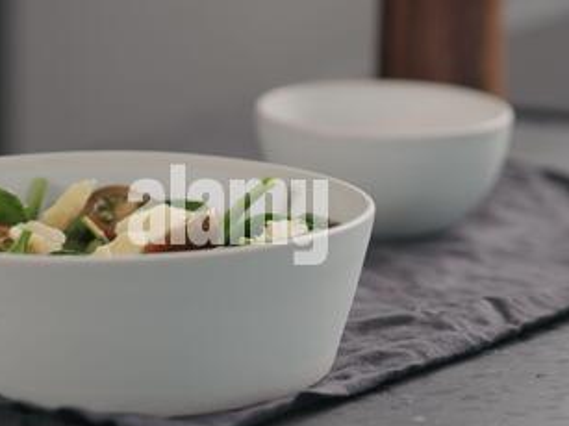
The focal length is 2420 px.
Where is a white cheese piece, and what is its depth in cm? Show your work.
Position in the image: (145, 230)
Edge pixels: (95, 254), (186, 212)
Size in pixels = sqrt((186 - 95)**2 + (254 - 212)**2) = 100 px
True size ~ 3.7 cm
Distance = focal length * true size / size in pixels = 2420 * 3.7 / 100 = 89.5 cm
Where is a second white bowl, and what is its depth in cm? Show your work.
Position in the image: (393, 145)
Edge pixels: (256, 115), (501, 167)
Size in pixels = sqrt((501 - 256)**2 + (167 - 115)**2) = 250 px
True size ~ 11.8 cm
Distance = focal length * true size / size in pixels = 2420 * 11.8 / 250 = 114.2 cm
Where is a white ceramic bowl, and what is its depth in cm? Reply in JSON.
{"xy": [104, 300], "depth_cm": 82.0}
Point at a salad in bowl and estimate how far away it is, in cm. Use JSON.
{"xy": [95, 223], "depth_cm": 94.7}
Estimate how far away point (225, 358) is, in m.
0.84
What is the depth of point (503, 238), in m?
1.16
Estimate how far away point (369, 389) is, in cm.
89.5
